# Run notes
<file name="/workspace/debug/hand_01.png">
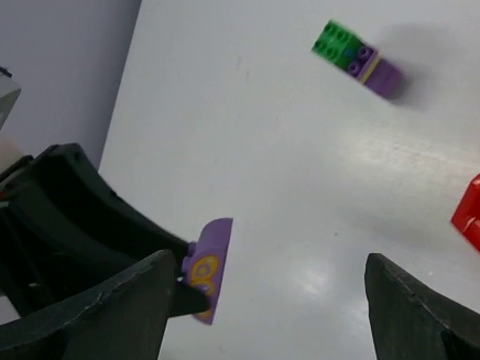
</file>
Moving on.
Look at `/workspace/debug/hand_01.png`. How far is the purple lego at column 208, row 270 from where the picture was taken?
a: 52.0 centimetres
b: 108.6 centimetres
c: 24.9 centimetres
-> c
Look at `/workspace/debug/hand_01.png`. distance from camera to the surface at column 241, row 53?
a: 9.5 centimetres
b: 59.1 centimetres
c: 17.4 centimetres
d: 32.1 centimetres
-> b
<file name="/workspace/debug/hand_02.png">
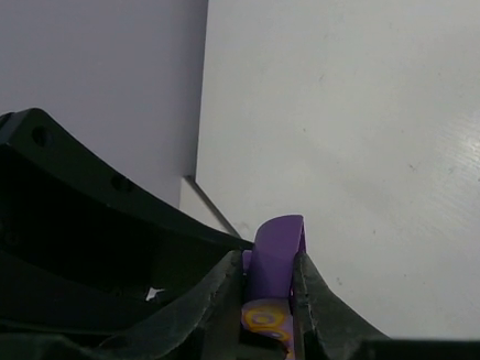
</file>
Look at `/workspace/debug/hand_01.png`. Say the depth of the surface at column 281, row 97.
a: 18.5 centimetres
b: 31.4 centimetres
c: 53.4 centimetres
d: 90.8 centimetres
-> c
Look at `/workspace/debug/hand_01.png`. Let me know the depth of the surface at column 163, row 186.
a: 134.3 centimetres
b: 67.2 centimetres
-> b
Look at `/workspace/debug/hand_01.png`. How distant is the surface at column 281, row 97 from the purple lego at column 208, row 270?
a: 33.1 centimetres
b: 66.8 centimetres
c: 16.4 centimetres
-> a
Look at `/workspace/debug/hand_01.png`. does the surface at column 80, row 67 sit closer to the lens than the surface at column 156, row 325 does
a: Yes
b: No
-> b
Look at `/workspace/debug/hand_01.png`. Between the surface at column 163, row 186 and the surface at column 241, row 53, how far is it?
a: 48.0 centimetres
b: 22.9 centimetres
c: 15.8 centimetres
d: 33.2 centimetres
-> b
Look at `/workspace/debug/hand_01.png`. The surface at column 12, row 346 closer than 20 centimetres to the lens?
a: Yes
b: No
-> a
